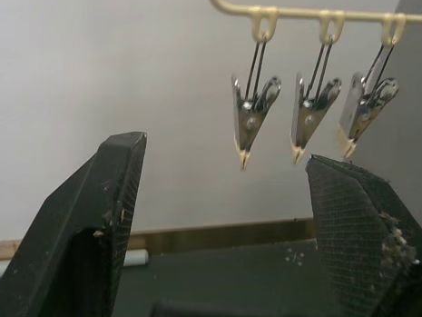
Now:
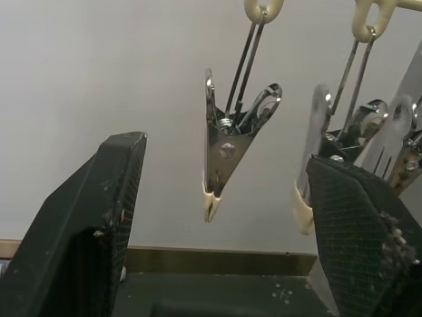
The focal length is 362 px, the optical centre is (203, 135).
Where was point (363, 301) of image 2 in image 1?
on the gripper
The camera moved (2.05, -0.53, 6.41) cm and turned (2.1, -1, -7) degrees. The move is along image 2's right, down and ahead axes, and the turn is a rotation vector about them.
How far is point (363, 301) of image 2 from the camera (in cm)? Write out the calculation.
Same point in image 1: it moves with the camera, so can't triangulate
Estimated depth ≈ 7.2 cm
